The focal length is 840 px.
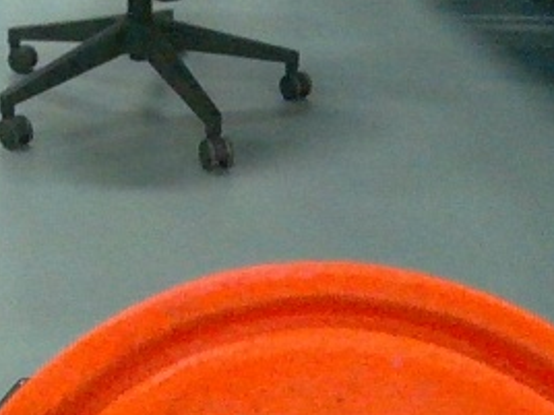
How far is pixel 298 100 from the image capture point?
5.762ft

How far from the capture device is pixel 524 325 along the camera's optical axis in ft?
0.288

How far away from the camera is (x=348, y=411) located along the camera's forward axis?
0.090 m

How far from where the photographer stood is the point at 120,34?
5.116ft

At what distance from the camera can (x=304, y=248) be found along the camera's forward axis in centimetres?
125.1

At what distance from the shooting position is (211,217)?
130.4 cm

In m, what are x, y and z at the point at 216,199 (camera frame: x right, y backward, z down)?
(-0.104, -1.360, -0.014)

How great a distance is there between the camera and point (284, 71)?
1907 mm

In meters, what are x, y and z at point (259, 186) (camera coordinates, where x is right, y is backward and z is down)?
(-0.035, -1.410, -0.035)

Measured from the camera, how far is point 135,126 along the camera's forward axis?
5.173 ft

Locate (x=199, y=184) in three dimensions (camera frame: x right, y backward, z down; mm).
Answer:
(-134, -1392, -38)

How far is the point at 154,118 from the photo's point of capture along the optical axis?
1.623m
